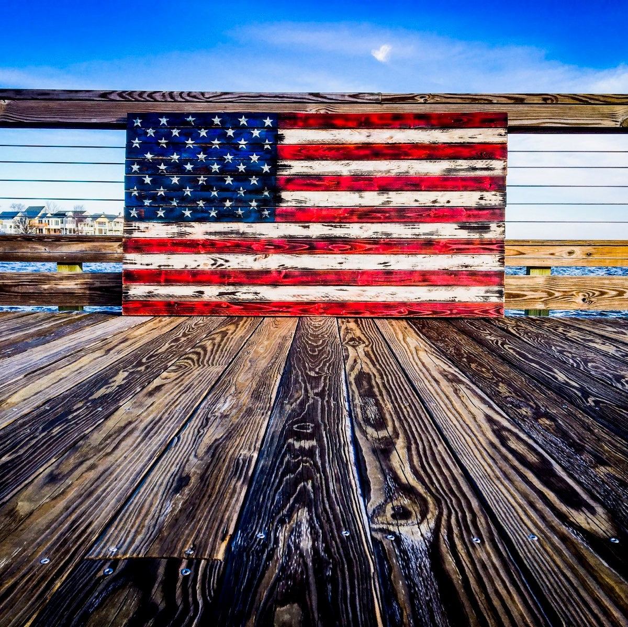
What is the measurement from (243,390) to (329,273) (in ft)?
5.27

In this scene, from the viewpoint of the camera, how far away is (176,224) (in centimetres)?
286

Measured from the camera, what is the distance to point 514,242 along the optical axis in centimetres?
312

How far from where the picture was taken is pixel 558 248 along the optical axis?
311 cm

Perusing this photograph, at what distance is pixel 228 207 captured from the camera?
113 inches

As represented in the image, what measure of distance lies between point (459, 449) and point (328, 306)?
77.2 inches

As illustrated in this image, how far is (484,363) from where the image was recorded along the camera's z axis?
1790mm

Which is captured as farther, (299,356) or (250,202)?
(250,202)

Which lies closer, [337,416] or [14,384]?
[337,416]

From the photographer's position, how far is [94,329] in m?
2.42

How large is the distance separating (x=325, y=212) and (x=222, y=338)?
1210 mm

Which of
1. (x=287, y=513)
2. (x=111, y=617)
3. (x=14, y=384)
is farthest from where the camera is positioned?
(x=14, y=384)

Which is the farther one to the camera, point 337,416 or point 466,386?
point 466,386

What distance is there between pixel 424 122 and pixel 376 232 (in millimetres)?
834

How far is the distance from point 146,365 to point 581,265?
313cm

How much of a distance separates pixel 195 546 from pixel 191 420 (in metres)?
0.53

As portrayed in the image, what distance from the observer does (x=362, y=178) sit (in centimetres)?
286

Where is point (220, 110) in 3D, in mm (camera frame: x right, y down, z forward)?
(-655, -1427, 2863)

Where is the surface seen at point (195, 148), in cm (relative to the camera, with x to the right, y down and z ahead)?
(-83, -116, 287)

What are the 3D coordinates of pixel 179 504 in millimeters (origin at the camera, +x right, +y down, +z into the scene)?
(-260, 370, 791)

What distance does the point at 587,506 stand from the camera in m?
0.80

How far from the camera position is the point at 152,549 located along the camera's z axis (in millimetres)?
667

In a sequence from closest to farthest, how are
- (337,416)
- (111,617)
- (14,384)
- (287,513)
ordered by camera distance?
(111,617) → (287,513) → (337,416) → (14,384)
